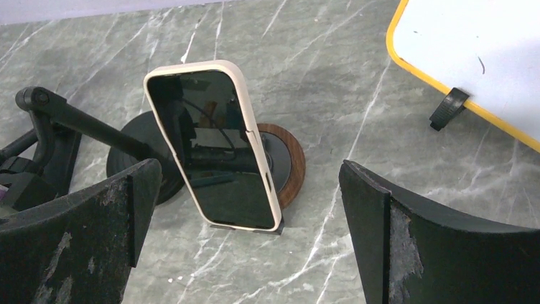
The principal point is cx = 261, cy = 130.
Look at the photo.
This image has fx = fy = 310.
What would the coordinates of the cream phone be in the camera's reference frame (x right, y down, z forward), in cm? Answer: (-4.2, -2.3, 20.9)
